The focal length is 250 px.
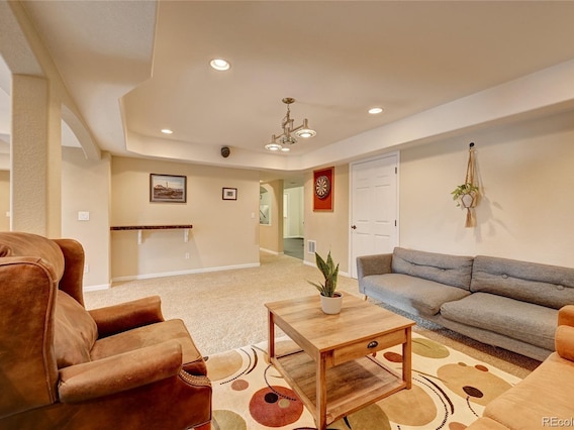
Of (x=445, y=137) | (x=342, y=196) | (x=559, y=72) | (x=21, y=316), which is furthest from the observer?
(x=342, y=196)

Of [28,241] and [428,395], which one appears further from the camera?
[428,395]

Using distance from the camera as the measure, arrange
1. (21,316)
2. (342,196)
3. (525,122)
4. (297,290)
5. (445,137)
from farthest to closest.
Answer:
1. (342,196)
2. (297,290)
3. (445,137)
4. (525,122)
5. (21,316)

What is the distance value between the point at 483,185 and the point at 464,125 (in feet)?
2.36

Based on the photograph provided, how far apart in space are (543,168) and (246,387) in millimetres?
3321

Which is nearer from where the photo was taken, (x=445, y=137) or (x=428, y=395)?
(x=428, y=395)

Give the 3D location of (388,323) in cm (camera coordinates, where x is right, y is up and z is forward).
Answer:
(66, -71, 167)

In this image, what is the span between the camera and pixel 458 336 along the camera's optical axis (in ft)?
7.99

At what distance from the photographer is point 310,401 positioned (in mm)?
1548

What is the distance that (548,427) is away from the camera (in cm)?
94

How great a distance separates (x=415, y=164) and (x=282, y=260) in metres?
3.67

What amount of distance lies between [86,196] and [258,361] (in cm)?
364

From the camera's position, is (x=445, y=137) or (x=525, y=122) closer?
(x=525, y=122)

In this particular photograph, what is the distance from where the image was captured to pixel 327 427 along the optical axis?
4.62 feet

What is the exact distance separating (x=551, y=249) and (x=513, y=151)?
1.04 m

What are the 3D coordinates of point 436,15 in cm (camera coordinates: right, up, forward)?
(93, 125, 160)

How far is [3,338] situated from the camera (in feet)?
2.60

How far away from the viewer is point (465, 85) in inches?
98.6

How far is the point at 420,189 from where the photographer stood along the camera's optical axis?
357 cm

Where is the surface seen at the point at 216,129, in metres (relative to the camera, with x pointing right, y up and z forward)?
(-1.06, 1.28, 3.80)

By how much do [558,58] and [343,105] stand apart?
5.79 ft

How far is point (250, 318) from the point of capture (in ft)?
9.23

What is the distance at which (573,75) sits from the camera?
6.85 feet
